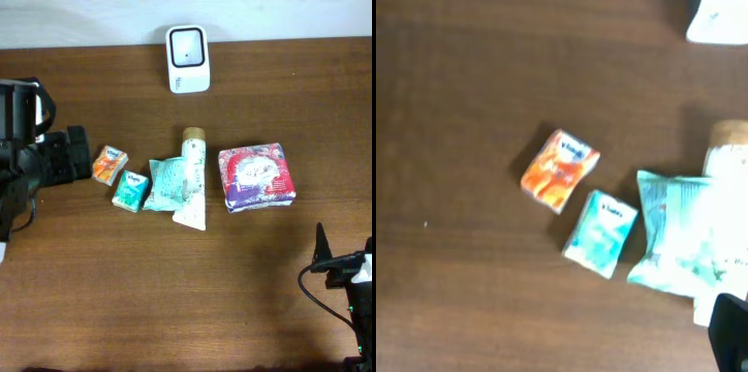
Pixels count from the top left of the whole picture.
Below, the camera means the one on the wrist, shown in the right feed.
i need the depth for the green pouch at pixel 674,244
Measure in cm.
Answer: Approximately 36.5 centimeters.
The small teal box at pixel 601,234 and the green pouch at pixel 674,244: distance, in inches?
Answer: Approximately 2.7 inches.
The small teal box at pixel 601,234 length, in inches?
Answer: Approximately 3.0 inches.
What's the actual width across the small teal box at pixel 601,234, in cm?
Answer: Approximately 5.2 centimeters.
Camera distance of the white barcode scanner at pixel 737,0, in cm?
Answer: Approximately 40.4 centimeters.
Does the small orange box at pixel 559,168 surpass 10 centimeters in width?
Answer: No.
